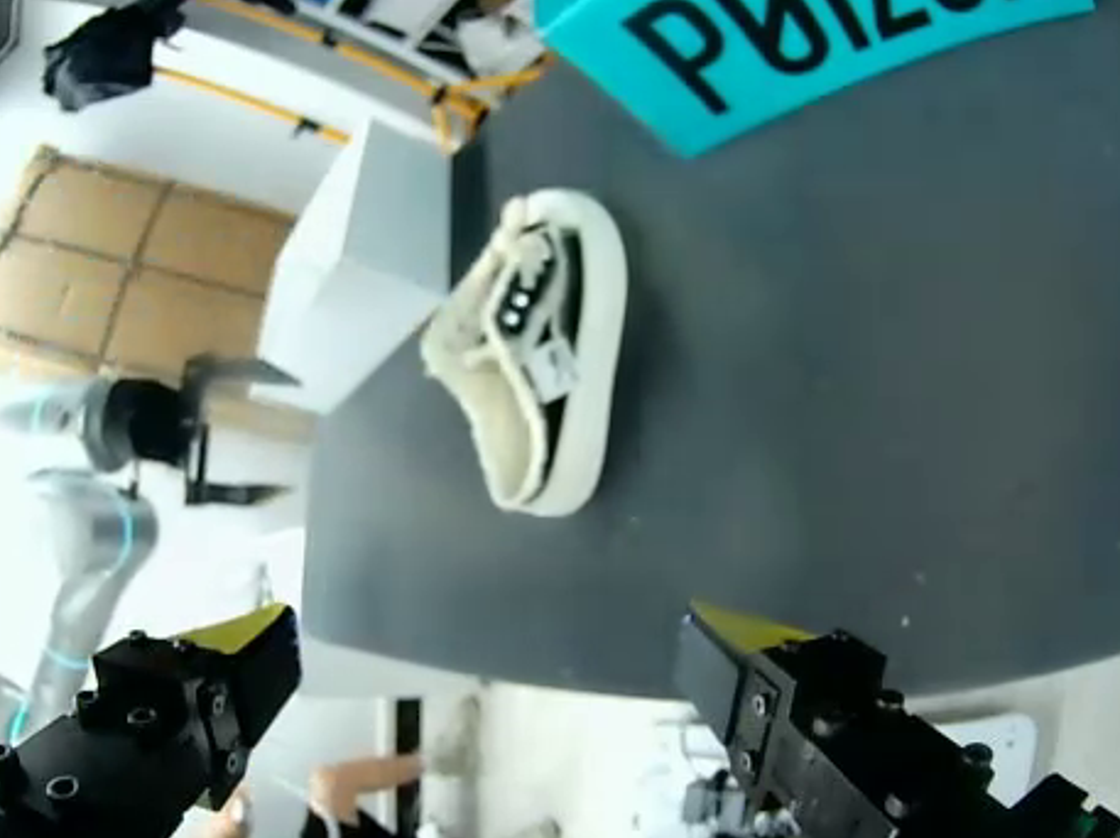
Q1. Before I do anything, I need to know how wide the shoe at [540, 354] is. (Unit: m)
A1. 0.142 metres

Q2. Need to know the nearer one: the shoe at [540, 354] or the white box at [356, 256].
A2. the shoe

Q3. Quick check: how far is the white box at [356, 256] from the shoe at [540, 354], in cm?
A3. 28.9 centimetres

